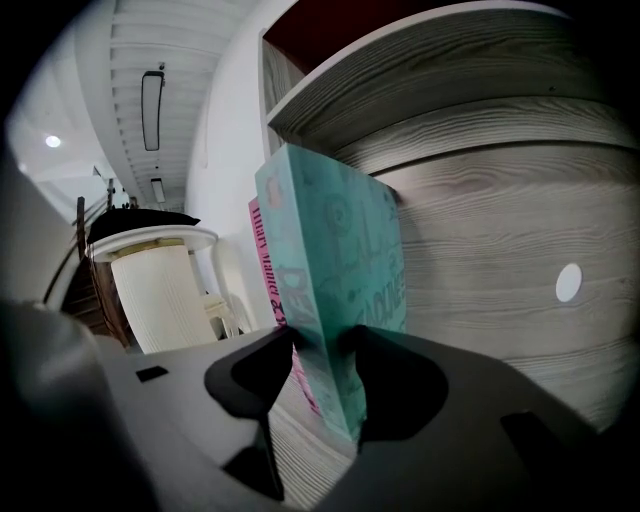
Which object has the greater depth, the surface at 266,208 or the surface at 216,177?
The surface at 216,177.
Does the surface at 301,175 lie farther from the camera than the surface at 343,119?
Nope.
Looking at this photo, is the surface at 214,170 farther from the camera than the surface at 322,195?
Yep.
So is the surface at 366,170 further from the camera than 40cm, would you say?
Nope.
